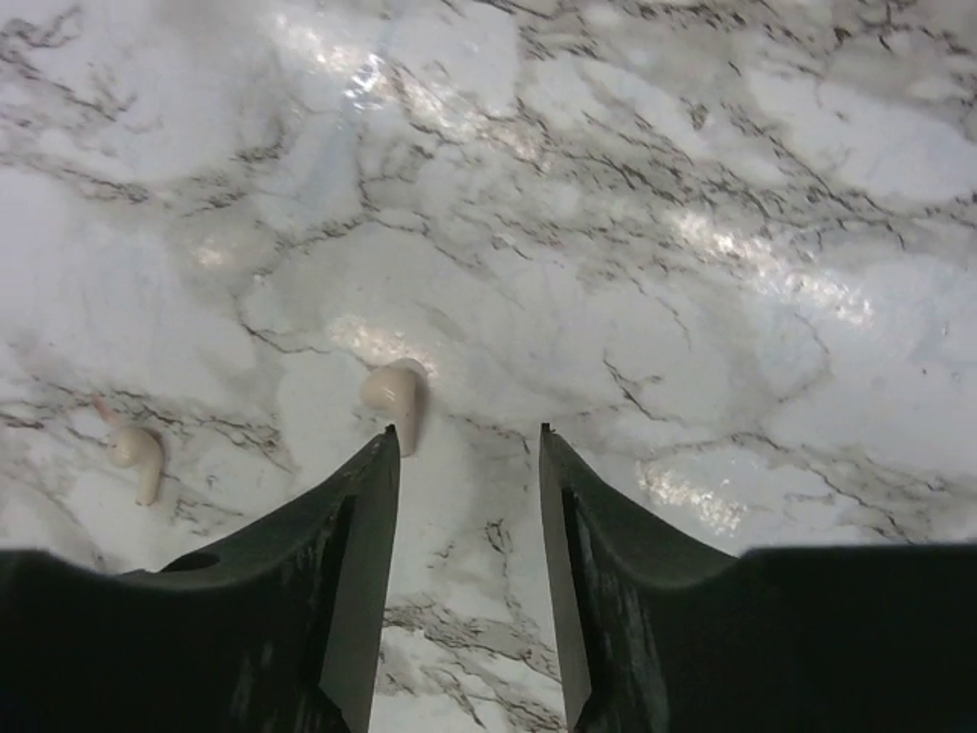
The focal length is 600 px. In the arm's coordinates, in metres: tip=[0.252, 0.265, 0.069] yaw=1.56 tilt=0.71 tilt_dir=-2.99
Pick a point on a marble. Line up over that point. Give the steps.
Marble: at (666, 229)
Spot straight below the gripper: (495, 399)
Error right in the picture ≈ 0.053 m
Error up in the picture ≈ 0.056 m
Picture right, in the arm's axes = (cos(yaw), sin(yaw)) = (cos(1.56), sin(1.56)) = (0.011, 1.000)
Picture up, in the arm's axes = (-sin(yaw), cos(yaw)) = (-1.000, 0.011)
Move = error right × picture right + error up × picture up = 0.053 × (0.011, 1.000) + 0.056 × (-1.000, 0.011) = (-0.055, 0.054) m
New position = tip + move = (0.252, 0.265) + (-0.055, 0.054) = (0.197, 0.319) m
Length of the move = √((-0.055)² + 0.054²) = 0.077 m
Lined up before moving (within 0.02 m)? 0.077 ≥ 0.02, so no
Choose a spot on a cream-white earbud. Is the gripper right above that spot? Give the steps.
Cream-white earbud: at (133, 446)
Spot straight below the gripper: (495, 399)
Error right in the picture ≈ -0.131 m
Error up in the picture ≈ -0.018 m
Picture right, in the arm's axes = (cos(yaw), sin(yaw)) = (cos(1.56), sin(1.56)) = (0.011, 1.000)
Picture up, in the arm's axes = (-sin(yaw), cos(yaw)) = (-1.000, 0.011)
Move = error right × picture right + error up × picture up = -0.131 × (0.011, 1.000) + (-0.018) × (-1.000, 0.011) = (0.017, -0.131) m
New position = tip + move = (0.252, 0.265) + (0.017, -0.131) = (0.269, 0.134) m
Length of the move = √(0.017² + (-0.131)²) = 0.132 m
Lined up (within 0.02 m)? 0.132 ≥ 0.02, so no
